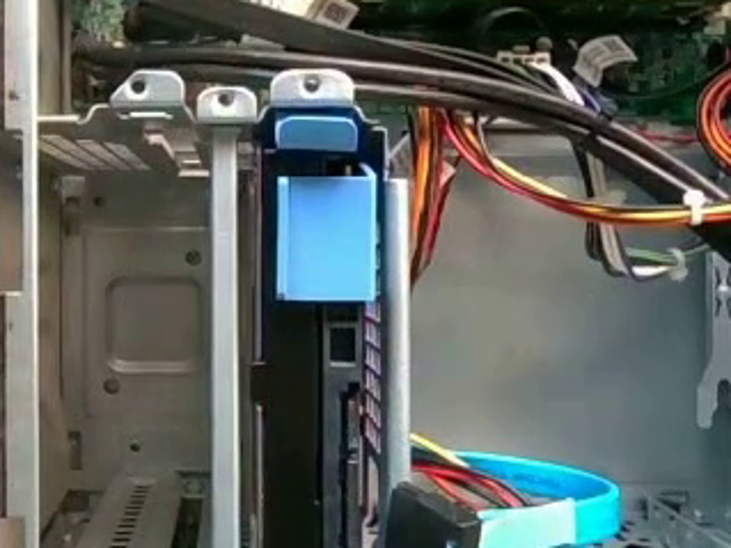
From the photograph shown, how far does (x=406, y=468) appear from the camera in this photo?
0.203 metres

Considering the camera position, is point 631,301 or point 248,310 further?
point 631,301

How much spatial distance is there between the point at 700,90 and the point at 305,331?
0.715 ft

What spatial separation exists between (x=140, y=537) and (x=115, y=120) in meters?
0.127

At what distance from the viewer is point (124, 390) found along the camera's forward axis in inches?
13.15

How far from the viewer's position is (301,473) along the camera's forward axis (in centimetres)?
19.5

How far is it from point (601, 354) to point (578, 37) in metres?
0.121

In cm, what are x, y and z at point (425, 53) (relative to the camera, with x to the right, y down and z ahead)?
(1.7, -6.4, 26.6)

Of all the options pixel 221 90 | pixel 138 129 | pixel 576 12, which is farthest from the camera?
pixel 576 12

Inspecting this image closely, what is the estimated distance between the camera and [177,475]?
0.333 m

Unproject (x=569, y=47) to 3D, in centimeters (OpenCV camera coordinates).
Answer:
(7.0, -7.9, 32.3)

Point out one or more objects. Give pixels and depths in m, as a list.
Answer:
- slotted disk (324, 416): 0.195 m

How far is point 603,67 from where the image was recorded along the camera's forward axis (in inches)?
12.98

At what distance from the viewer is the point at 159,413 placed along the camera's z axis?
336 millimetres

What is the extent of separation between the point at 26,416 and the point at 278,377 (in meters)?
0.052

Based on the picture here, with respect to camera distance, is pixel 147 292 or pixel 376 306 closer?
pixel 376 306

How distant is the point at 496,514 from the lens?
156mm

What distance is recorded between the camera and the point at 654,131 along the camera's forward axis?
350 mm
